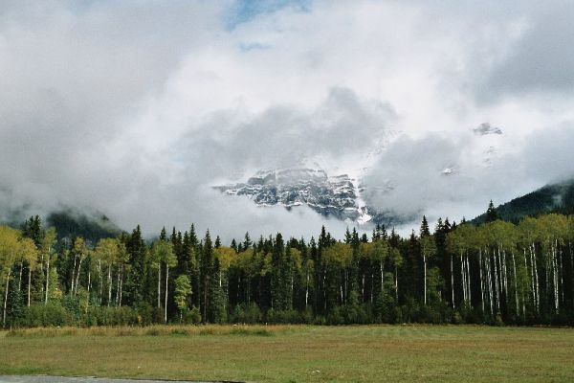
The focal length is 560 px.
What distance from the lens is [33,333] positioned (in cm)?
6297

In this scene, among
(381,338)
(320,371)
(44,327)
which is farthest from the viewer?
(44,327)

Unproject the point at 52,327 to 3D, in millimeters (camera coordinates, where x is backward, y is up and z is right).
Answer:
(-70188, -17042, -29360)

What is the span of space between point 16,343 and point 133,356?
20.5 metres

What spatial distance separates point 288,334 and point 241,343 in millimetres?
18174

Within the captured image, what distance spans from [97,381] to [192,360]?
34.9 feet

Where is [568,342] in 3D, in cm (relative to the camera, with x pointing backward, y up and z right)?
(-4941, -1326, 2479)

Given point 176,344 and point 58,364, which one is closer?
point 58,364

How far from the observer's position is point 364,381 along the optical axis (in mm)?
24578

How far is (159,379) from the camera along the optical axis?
25.6m

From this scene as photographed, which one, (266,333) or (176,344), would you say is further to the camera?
(266,333)

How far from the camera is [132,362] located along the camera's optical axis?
33.4 meters

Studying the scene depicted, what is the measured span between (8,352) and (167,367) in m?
17.0

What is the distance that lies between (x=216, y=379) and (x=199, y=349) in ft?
63.0

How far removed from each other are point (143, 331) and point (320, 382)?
45434 mm

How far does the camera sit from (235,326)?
230 feet

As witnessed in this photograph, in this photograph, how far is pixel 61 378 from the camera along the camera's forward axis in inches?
1032

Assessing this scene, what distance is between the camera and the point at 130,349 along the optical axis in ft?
143

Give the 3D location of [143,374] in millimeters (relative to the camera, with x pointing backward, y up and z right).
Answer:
(-27406, -8942, -7028)

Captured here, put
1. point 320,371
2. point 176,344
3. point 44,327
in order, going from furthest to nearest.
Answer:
1. point 44,327
2. point 176,344
3. point 320,371

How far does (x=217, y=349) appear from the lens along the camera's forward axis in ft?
143

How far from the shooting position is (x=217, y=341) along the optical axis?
54.4 meters

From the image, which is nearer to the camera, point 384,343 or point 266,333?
point 384,343
